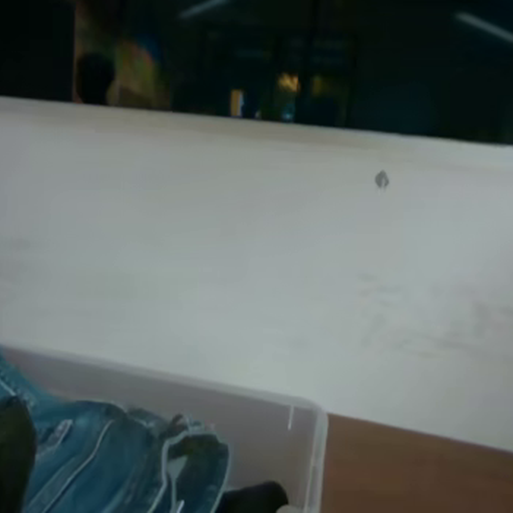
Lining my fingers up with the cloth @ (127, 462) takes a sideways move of 10 centimetres to the left.
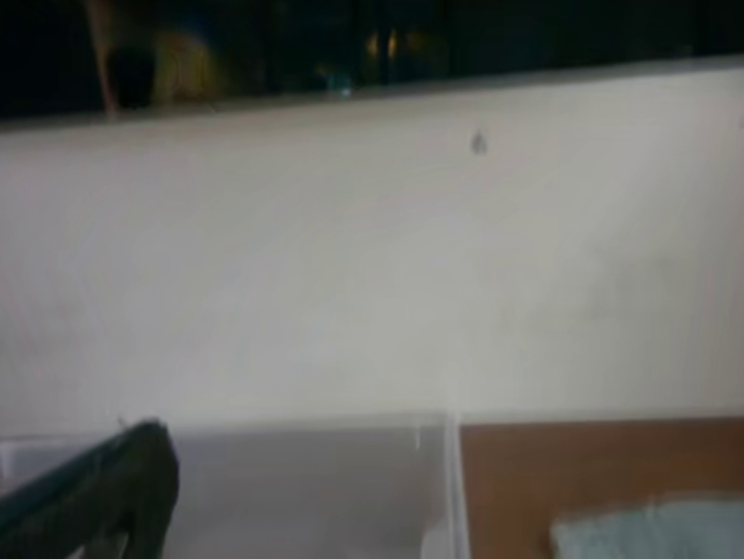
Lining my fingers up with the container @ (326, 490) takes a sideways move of 9 centimetres to the left.
